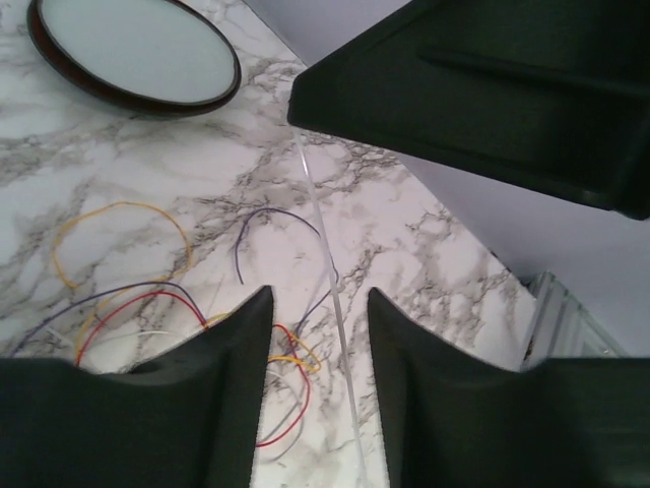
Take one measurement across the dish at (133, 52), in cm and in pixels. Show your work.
Actual size ≈ 19.5 cm
Opposite edges: (45, 58), (237, 58)
Apparent size = 237 − 45 = 192 px
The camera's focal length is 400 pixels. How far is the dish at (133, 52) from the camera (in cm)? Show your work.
Distance = focal length × actual size / apparent size = 400 × 19.5 / 192 = 40.6 cm
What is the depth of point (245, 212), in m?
0.400
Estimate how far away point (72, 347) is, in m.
0.274
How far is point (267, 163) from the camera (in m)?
0.448
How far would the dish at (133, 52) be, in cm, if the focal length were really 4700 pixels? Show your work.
Distance = focal length × actual size / apparent size = 4700 × 19.5 / 192 = 477.3 cm
